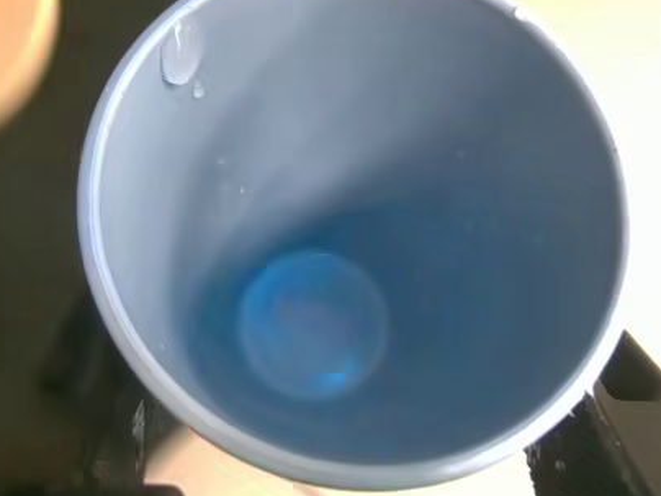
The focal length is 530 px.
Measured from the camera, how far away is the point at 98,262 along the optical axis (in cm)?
7.0

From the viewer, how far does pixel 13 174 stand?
242mm

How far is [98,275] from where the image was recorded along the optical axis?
0.229 ft

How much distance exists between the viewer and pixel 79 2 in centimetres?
24.2

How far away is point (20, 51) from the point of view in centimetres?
13.4

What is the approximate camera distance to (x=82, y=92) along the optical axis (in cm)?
25.6

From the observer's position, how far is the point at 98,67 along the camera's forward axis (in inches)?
10.18

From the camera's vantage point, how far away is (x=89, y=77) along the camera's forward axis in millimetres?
257

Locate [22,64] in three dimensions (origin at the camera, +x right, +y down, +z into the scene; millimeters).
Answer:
(-82, -48, 134)

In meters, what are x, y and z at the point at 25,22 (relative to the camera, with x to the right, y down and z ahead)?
(-0.079, -0.059, 0.132)

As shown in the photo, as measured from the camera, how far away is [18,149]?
0.241 meters

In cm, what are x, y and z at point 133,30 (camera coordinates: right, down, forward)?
(-10.1, -11.2, 26.6)
